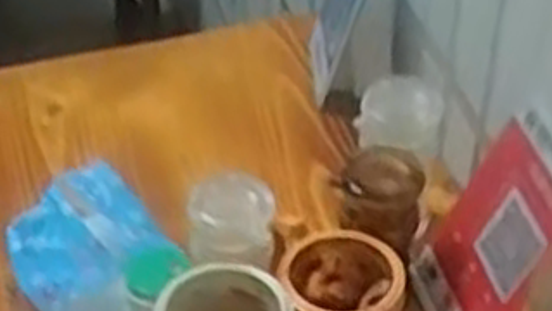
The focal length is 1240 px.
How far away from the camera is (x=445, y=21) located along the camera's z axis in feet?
3.157

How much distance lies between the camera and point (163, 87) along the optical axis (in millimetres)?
1093

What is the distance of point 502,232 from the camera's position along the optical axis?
0.819 m

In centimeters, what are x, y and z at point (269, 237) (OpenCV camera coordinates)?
(-0.5, 5.4, 80.9)

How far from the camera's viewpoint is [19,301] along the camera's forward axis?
894mm

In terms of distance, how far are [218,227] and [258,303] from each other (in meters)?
0.057

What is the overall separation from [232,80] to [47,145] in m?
0.180

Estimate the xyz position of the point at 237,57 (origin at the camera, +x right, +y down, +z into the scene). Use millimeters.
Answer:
(-34, -87, 1117)

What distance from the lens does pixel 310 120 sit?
1.045 meters

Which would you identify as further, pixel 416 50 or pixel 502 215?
pixel 416 50

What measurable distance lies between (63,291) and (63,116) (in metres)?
0.248

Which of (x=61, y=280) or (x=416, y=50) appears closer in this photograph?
(x=61, y=280)

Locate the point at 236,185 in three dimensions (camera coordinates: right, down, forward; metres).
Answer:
(-0.026, 0.020, 0.810)

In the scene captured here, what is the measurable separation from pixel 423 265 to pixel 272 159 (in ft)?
0.549

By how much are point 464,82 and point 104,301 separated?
31.4 cm

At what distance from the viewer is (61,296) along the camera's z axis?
83.8 centimetres

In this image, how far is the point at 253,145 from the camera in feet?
3.331

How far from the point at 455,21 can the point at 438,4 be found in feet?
0.107

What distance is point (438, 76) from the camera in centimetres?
98.3

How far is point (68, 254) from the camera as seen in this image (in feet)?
2.814
